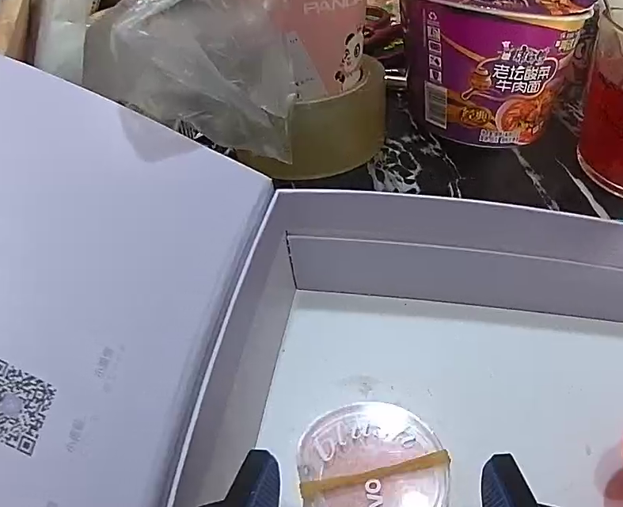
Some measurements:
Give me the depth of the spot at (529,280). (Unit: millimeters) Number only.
181
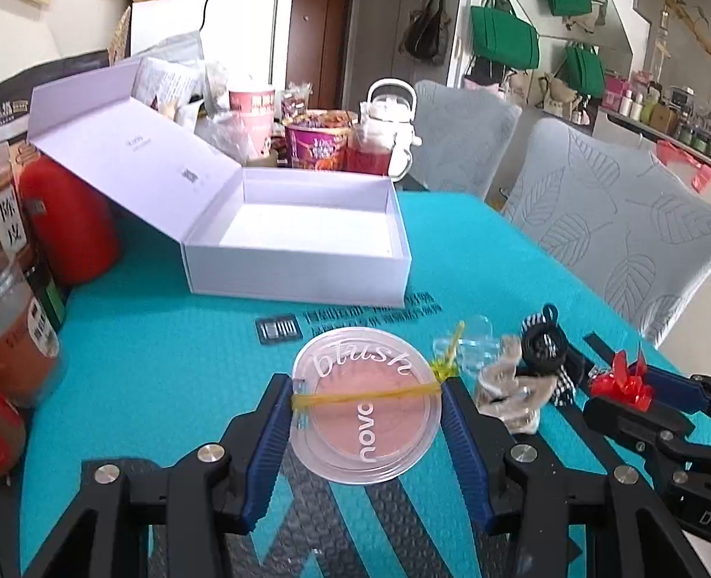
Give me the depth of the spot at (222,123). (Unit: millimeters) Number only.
460
